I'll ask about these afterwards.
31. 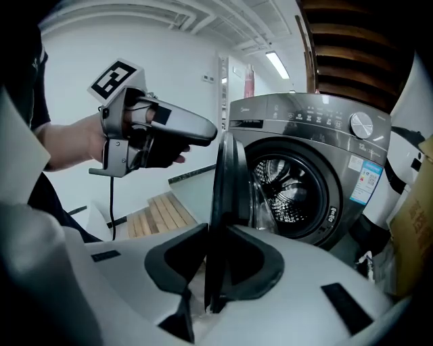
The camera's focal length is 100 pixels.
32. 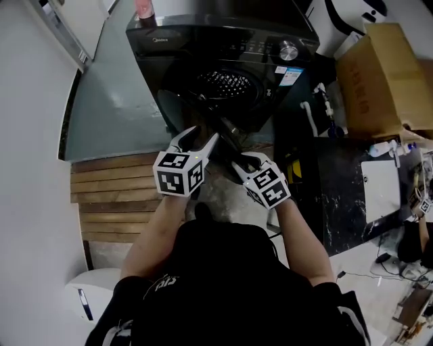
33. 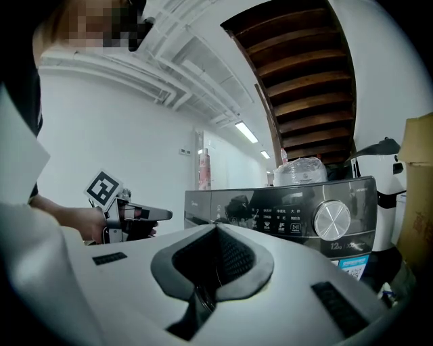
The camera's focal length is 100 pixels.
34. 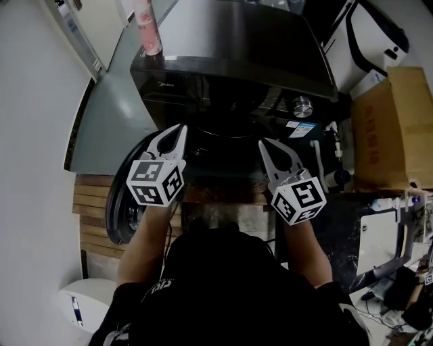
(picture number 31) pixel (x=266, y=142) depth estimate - 33.1 centimetres.
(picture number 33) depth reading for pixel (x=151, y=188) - 118.9 centimetres.
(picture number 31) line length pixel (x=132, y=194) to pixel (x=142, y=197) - 14.3 centimetres.
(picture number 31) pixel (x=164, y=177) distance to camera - 130.7 centimetres.
